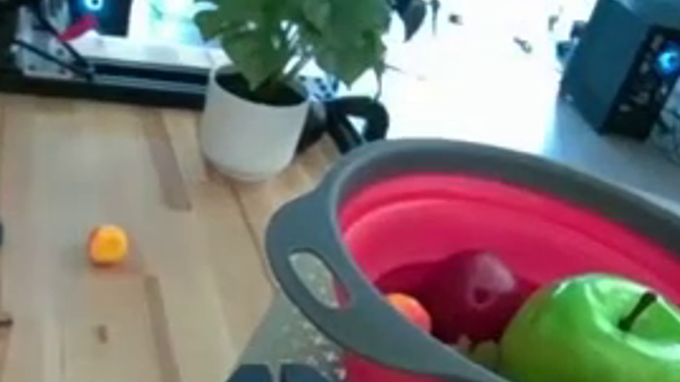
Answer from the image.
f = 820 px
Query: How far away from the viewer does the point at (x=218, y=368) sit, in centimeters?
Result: Roughly 54.2 cm
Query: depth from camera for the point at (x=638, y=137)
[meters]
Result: Roughly 3.745 m
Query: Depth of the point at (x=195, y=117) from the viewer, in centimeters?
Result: Roughly 86.9 cm
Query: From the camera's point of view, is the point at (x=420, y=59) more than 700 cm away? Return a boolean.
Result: False
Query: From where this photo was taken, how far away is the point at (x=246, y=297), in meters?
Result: Roughly 0.620 m
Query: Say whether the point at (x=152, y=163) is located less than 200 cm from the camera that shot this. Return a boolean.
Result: True
